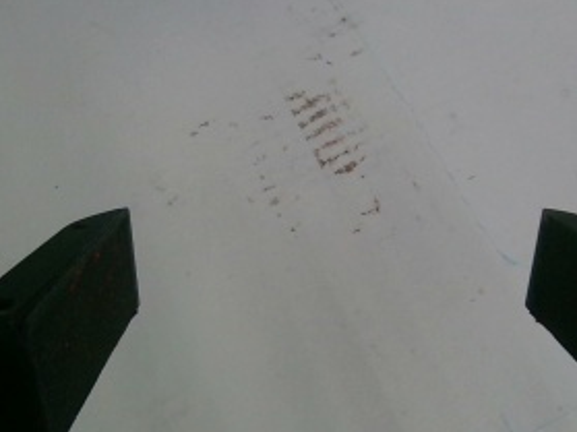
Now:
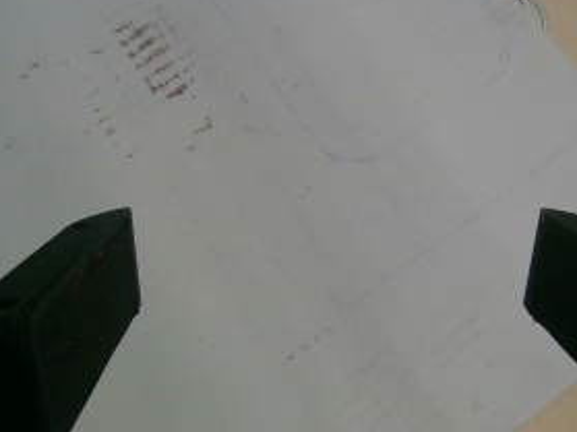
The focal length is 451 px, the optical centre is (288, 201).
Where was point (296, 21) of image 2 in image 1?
[473, 110]
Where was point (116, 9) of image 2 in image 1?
[290, 77]
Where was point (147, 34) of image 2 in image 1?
[320, 105]
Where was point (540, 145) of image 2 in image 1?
out of view
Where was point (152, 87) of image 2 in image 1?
[320, 161]
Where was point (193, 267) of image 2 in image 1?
[350, 363]
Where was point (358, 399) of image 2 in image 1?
out of view
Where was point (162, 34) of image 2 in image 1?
[334, 107]
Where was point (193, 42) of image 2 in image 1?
[365, 119]
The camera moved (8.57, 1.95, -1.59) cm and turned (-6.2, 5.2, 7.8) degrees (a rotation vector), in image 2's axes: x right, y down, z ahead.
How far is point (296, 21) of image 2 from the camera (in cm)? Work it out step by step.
Match in image 1: (473, 110)
Lens distortion: small
Corrected for the turn = (473, 110) rotated by (6.2, -5.2, -7.8) degrees = (415, 40)
Parallax in x = 415 - 296 = 119 px
Pixels from centre = 415 - 288 = 127 px
Depth = (focal length * move right - pixels from centre * move ahead) / parallax = (451 * 8.57 - 127 * (-1.59)) / 119 = (3865.07 - (-201.93)) / 119 = 4067 / 119 = 34.2 cm
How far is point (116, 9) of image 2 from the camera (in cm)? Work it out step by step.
Match in image 1: (290, 77)
Lens distortion: small
Corrected for the turn = (290, 77) rotated by (6.2, -5.2, -7.8) degrees = (227, 26)
Parallax in x = 227 - 116 = 111 px
Pixels from centre = 227 - 288 = -61 px
Depth = (focal length * move right - pixels from centre * move ahead) / parallax = (451 * 8.57 - (-61) * (-1.59)) / 111 = (3865.07 - 96.99) / 111 = 3768.08 / 111 = 33.9 cm
